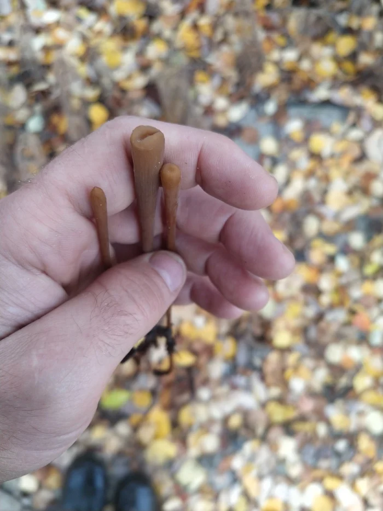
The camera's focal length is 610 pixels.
the brown mushroom at x=171, y=207 camera range (m): 0.194
the spot at pixel x=203, y=344 depth (m): 0.286
dist the brown mushroom at x=171, y=207 to the spot at pixel x=367, y=423 (m): 0.155
depth at the spot at pixel x=92, y=436 (m): 0.272
the spot at pixel x=261, y=337 / the spot at pixel x=203, y=344 distance (m): 0.028
